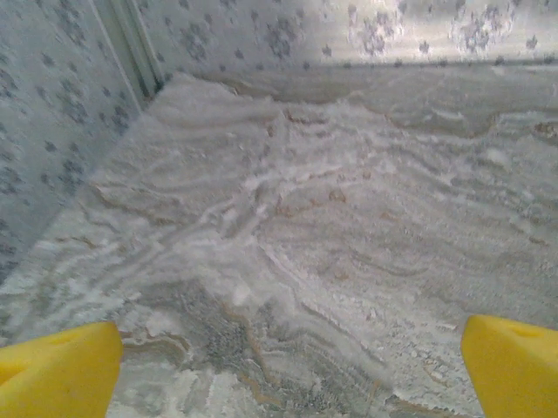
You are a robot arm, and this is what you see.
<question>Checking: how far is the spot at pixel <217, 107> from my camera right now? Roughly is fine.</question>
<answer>Around 39 centimeters.</answer>
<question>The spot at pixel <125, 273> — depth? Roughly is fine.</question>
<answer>Around 24 centimeters.</answer>
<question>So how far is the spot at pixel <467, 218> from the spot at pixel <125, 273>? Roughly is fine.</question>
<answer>Around 25 centimeters.</answer>
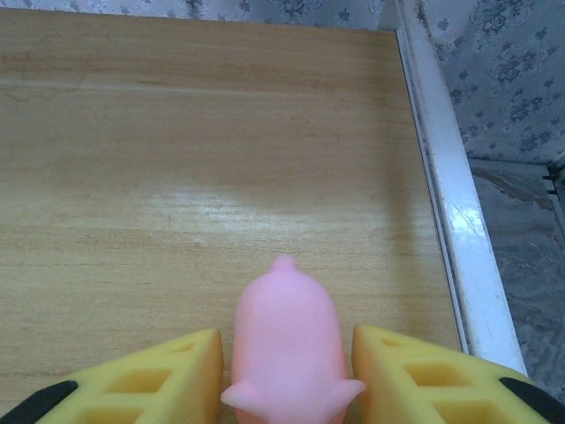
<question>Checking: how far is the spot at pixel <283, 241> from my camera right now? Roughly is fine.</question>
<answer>Around 12 centimeters.</answer>
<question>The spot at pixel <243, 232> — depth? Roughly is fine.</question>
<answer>Around 12 centimeters.</answer>
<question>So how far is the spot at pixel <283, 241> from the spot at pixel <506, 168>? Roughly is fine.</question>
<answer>Around 59 centimeters.</answer>
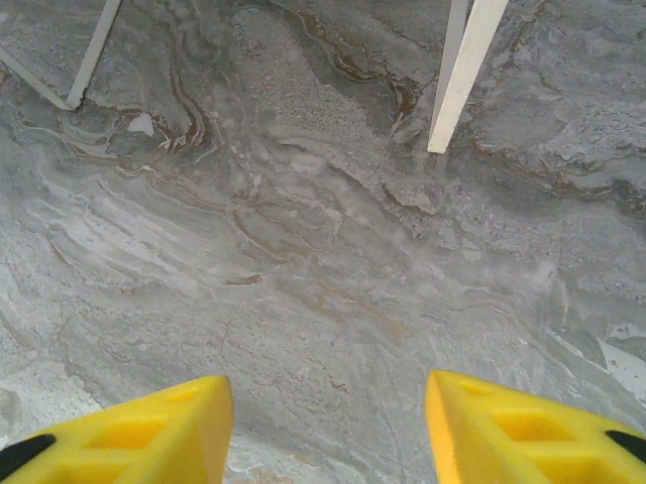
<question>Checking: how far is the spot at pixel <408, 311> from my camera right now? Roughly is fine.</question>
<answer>Around 25 centimeters.</answer>
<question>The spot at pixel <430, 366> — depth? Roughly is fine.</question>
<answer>Around 24 centimeters.</answer>
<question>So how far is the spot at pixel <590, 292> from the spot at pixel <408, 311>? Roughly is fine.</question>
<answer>Around 11 centimeters.</answer>
